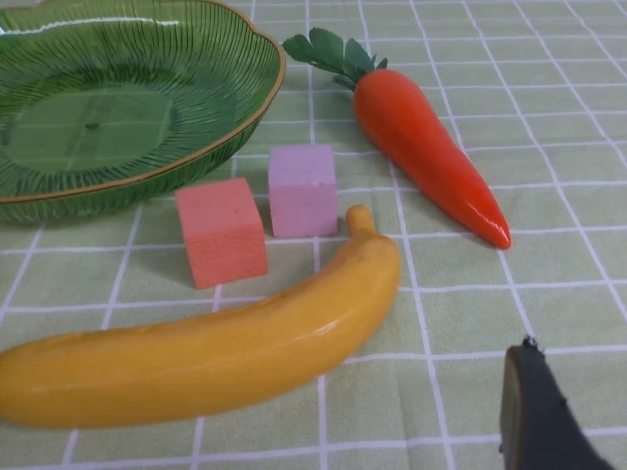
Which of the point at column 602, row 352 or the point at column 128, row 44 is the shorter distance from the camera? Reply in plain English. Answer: Closer: the point at column 602, row 352
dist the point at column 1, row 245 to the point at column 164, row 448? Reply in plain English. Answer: Close to 15.7 cm.
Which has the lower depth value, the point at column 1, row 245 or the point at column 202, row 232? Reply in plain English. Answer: Looks like the point at column 202, row 232.
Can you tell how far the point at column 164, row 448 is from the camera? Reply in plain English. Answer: Around 23.2 cm.
